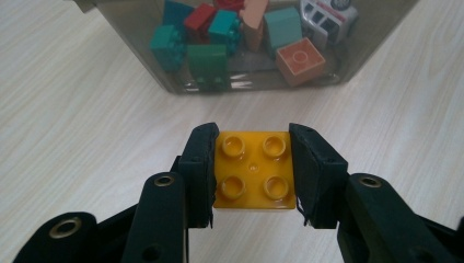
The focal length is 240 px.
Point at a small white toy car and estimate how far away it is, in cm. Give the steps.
Pixel: (329, 15)
Opposite edges: (302, 24), (352, 24)
Size in the image = 352 − 302 = 50 px
Actual size ≈ 3.3 cm
Distance from the camera = focal length × actual size / size in the image = 240 × 3.3 / 50 = 15.8 cm
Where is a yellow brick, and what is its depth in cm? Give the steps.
Pixel: (253, 167)
Opposite edges: (254, 132), (254, 207)
Size in the image = 207 − 132 = 75 px
Actual size ≈ 3.3 cm
Distance from the camera = focal length × actual size / size in the image = 240 × 3.3 / 75 = 10.6 cm
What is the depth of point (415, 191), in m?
0.18
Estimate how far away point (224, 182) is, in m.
0.10
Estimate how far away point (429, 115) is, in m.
0.21
